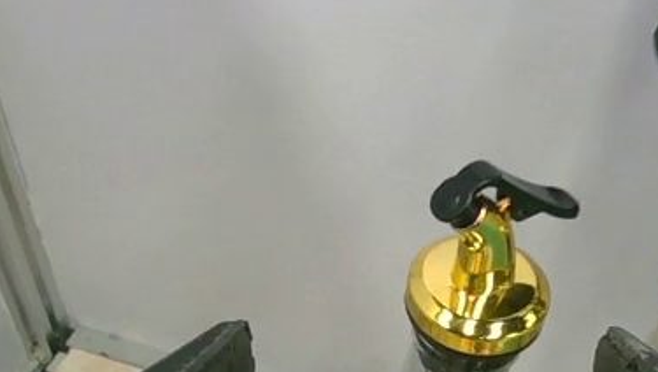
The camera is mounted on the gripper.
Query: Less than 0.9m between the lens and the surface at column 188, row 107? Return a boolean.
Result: true
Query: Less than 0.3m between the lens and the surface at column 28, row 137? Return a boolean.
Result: false
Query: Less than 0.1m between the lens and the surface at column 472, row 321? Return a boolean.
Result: false
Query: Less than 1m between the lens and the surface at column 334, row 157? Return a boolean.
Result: true
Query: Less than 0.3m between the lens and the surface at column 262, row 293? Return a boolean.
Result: false
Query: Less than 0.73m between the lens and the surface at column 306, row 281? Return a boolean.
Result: true
